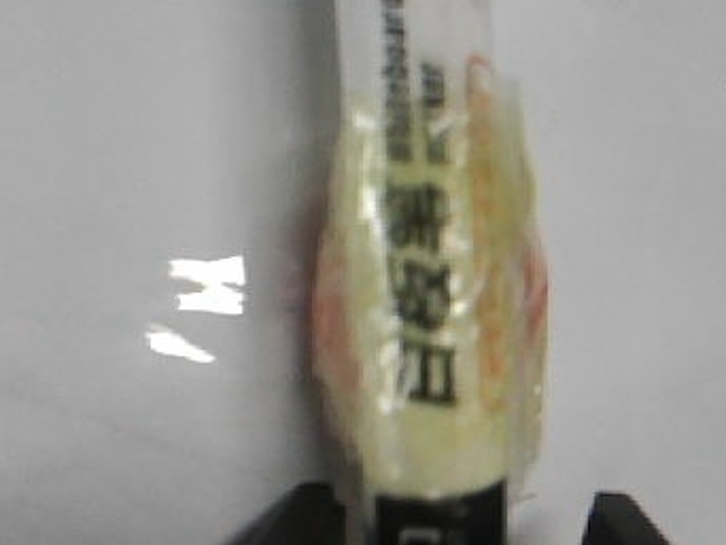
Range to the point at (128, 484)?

105 millimeters

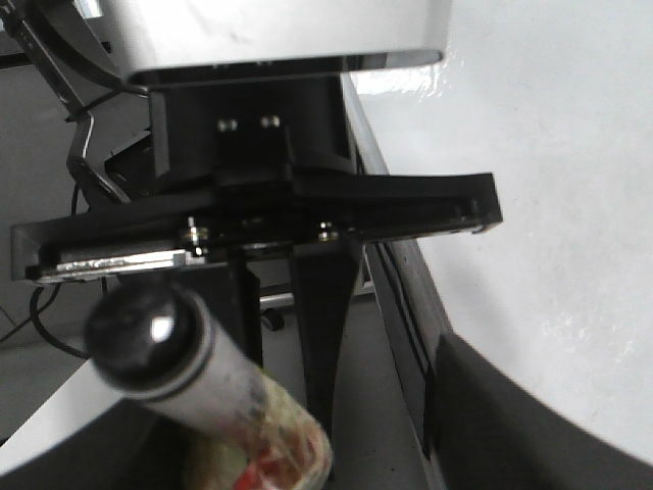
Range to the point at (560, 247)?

274 millimeters

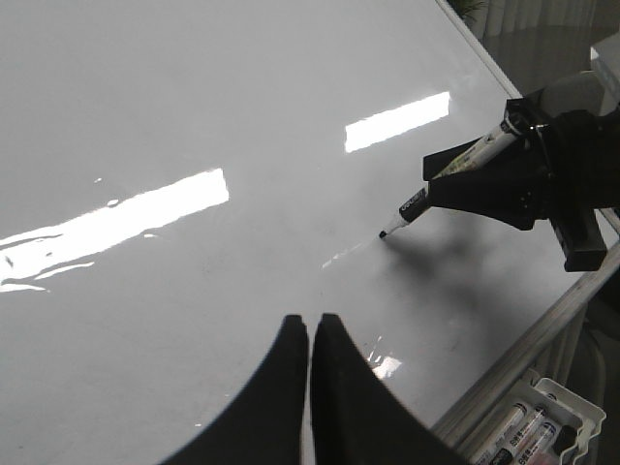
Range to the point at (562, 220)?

300 millimeters

